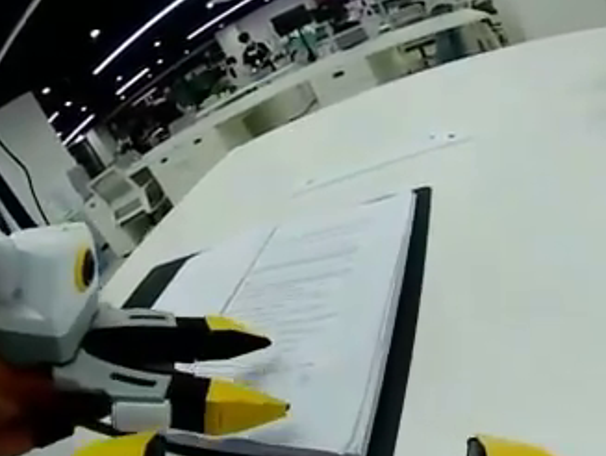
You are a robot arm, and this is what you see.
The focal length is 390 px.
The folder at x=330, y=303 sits 32 centimeters from the camera.
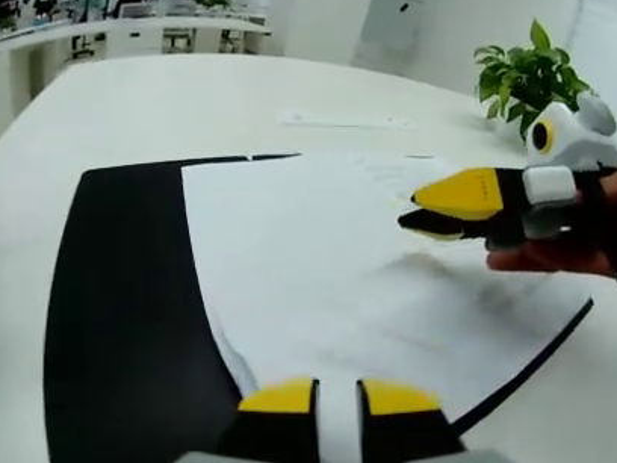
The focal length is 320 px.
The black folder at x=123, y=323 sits 16 centimeters from the camera.
